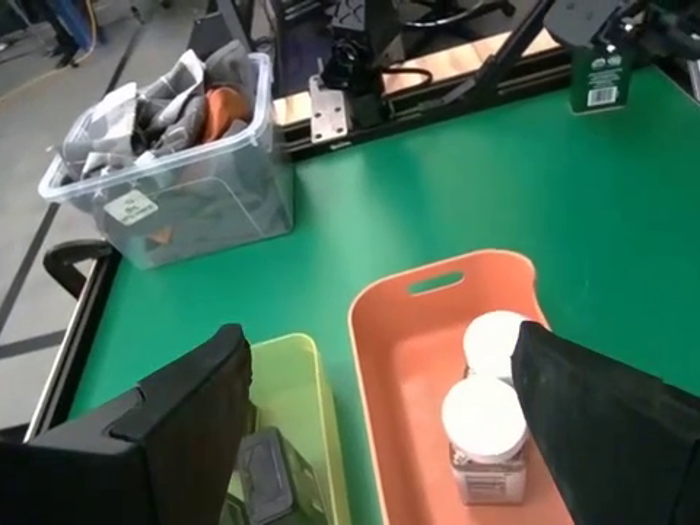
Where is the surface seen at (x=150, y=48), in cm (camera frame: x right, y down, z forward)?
(-165.4, -177.2, 387.3)

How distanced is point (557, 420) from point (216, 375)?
0.06 meters

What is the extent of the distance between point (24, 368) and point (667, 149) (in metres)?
2.15

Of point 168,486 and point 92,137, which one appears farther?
point 92,137

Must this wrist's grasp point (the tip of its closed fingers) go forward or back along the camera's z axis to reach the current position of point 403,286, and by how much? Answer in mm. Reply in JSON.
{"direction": "forward", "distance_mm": 274}

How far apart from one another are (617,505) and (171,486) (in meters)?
0.07

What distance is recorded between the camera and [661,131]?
51.9cm

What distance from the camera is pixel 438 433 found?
1.202 feet

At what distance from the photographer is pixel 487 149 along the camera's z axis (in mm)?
574

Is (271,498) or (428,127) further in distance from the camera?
(428,127)

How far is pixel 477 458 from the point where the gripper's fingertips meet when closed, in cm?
17.6

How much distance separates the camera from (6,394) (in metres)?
1.75

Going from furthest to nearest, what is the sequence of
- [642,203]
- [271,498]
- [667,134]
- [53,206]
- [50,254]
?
1. [53,206]
2. [50,254]
3. [667,134]
4. [642,203]
5. [271,498]

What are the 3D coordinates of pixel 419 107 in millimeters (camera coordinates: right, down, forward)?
(92, -208, 640)

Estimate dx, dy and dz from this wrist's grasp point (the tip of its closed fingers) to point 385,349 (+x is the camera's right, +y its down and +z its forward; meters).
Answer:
(0.024, 0.055, 0.300)

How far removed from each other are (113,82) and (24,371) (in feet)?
8.60

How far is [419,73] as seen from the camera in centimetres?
70.8

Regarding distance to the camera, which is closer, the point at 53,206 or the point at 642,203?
the point at 642,203

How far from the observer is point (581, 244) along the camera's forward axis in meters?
0.45

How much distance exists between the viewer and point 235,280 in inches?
21.22

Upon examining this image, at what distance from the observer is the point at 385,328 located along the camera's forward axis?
40.4cm

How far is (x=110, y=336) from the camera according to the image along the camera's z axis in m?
0.54

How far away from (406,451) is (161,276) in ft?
1.23

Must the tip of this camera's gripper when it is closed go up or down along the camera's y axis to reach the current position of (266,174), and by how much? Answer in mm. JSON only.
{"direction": "up", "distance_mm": 114}

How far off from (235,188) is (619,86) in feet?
1.45

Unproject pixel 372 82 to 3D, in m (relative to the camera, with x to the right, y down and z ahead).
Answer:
(0.028, -0.228, 0.602)

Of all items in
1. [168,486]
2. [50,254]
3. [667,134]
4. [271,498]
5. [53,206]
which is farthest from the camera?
[53,206]
